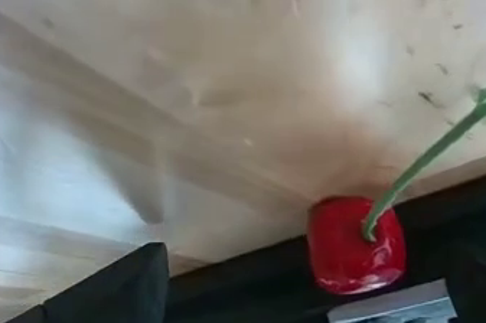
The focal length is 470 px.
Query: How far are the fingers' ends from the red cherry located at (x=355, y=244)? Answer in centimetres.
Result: 1.1 cm
